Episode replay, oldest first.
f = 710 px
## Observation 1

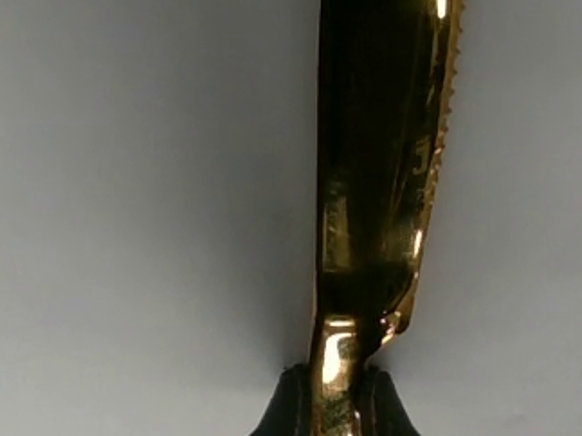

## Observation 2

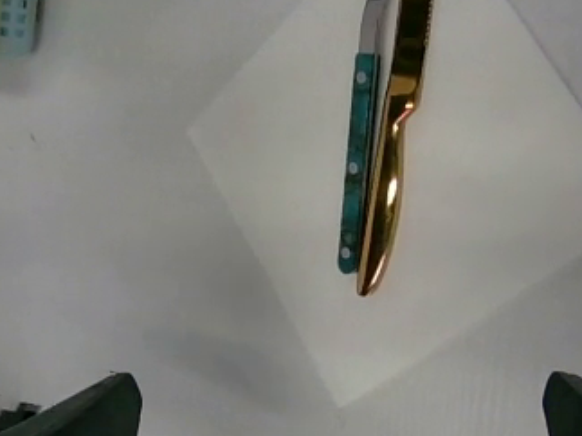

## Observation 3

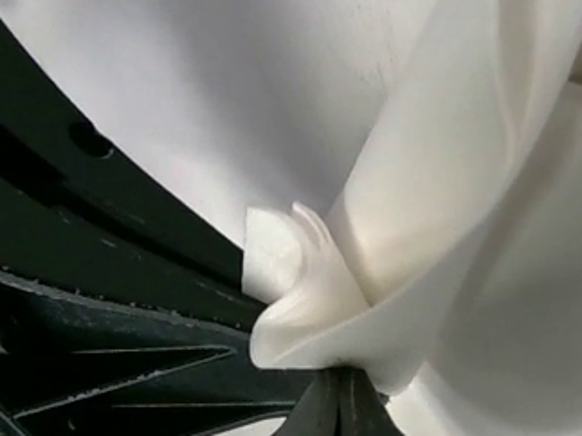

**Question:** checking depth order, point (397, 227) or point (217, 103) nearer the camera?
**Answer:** point (397, 227)

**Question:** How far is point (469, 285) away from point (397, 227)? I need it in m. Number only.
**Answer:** 0.019

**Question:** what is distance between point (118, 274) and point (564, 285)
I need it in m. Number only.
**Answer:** 0.085

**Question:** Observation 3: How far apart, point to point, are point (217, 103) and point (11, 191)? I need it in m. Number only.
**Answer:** 0.115

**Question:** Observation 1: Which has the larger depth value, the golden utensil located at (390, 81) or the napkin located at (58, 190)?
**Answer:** napkin

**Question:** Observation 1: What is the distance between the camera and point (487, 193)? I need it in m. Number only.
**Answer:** 0.115

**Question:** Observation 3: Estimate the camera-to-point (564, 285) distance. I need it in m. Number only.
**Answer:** 0.126

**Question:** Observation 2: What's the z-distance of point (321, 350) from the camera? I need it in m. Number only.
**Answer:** 0.406

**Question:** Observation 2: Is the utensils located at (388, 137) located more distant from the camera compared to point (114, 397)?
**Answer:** yes

